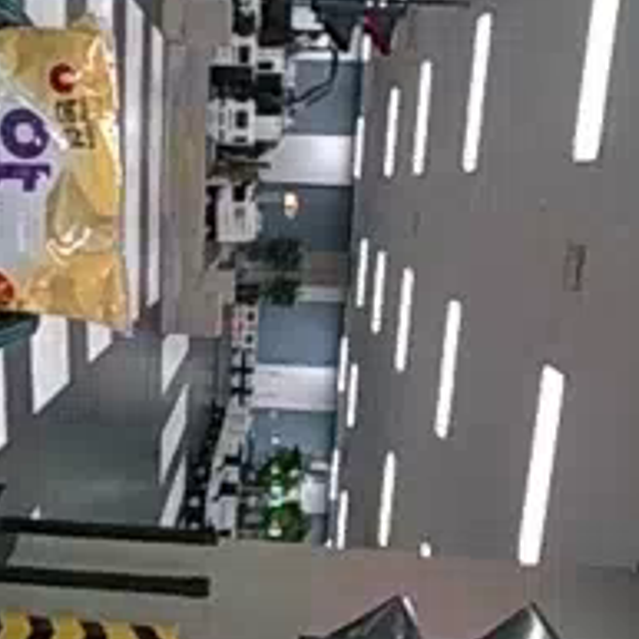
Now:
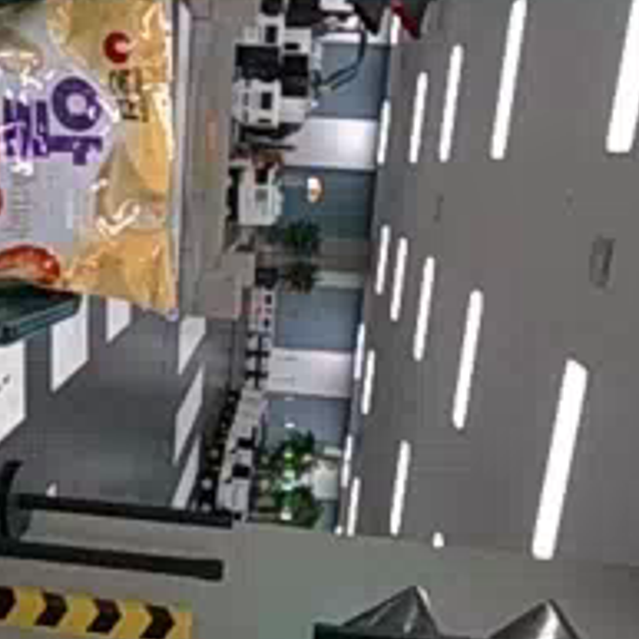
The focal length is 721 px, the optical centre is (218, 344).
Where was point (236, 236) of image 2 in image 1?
[217, 254]
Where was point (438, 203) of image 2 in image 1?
[414, 216]
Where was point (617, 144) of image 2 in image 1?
[584, 153]
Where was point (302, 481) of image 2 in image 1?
[290, 496]
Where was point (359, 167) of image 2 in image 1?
[336, 182]
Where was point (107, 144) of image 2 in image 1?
[56, 170]
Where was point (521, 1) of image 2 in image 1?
[486, 17]
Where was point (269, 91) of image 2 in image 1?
[244, 109]
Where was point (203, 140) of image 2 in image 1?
[179, 160]
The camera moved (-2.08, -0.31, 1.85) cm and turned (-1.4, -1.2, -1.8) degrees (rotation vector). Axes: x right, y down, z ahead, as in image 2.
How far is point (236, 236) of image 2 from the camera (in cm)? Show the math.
Same point in image 1: (217, 254)
Lens distortion: small
Corrected for the turn = (217, 254) rotated by (1.4, 1.2, 1.8) degrees = (235, 236)
Parallax in x = 235 − 236 = -1 px, too small to triangulate
Depth by eye ≈ 979.2 cm
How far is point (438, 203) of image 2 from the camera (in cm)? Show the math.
Same point in image 1: (414, 216)
Lens distortion: small
Corrected for the turn = (414, 216) rotated by (1.4, 1.2, 1.8) degrees = (436, 203)
Parallax in x = 436 − 438 = -2 px, too small to triangulate
Depth by eye ≈ 825.5 cm
